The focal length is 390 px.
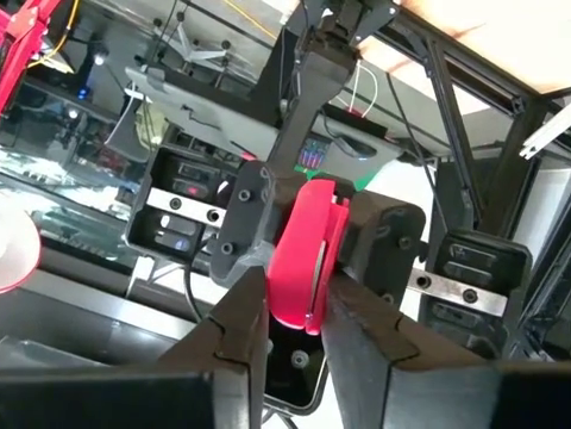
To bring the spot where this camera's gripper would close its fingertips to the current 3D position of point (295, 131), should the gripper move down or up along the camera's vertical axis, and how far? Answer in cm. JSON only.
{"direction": "up", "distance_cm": 14.2}

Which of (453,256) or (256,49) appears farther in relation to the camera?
(256,49)

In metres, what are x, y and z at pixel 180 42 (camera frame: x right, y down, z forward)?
(-0.936, -1.525, 3.338)

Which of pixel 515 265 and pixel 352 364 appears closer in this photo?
pixel 352 364

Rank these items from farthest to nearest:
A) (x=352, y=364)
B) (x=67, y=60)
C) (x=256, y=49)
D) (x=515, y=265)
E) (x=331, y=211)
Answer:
(x=256, y=49)
(x=67, y=60)
(x=515, y=265)
(x=331, y=211)
(x=352, y=364)

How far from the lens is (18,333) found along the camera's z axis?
2.80 m

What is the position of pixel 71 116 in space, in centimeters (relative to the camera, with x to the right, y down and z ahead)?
(-202.6, -93.2, 349.8)

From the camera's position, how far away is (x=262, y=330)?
0.257 feet

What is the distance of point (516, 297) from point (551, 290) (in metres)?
0.74

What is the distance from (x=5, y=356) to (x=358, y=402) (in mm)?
3151

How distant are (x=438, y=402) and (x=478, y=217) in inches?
26.54

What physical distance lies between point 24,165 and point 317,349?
4.06 meters

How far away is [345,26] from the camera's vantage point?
1.910 ft

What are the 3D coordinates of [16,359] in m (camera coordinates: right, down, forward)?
(-1.838, 0.987, 2.478)

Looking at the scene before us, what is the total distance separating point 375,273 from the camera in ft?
0.52

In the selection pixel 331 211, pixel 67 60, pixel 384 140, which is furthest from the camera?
pixel 67 60

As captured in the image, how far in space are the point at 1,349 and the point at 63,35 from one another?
2084 millimetres

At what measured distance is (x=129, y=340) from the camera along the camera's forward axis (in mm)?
3017

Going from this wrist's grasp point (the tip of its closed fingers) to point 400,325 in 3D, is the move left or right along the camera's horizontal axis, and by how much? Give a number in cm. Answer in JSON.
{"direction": "right", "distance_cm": 1.7}

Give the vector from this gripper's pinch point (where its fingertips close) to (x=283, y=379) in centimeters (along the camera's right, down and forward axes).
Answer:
(-0.5, 6.3, 8.1)

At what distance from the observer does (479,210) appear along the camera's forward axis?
0.65 meters

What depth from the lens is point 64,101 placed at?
3466mm

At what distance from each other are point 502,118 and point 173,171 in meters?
0.75

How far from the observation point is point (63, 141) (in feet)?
11.36

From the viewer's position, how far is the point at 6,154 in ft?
11.08

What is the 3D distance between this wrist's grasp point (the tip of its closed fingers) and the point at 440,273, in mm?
104
